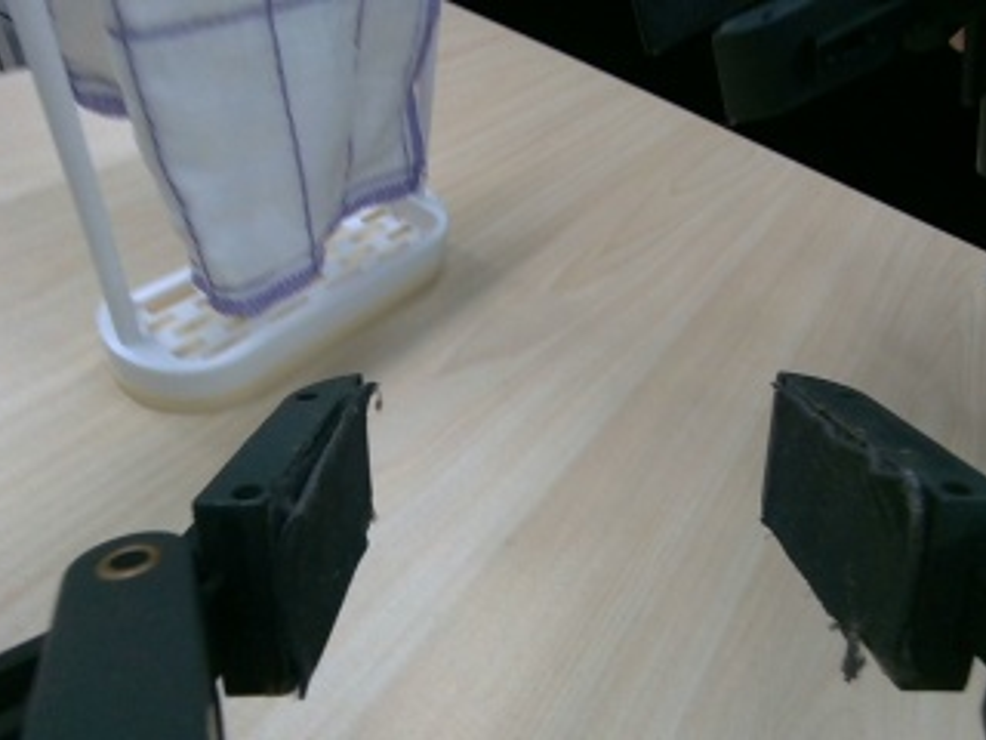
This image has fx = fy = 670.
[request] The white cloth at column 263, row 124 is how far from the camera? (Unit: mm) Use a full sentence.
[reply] As far as I can tell, the white cloth at column 263, row 124 is 202 mm from the camera.
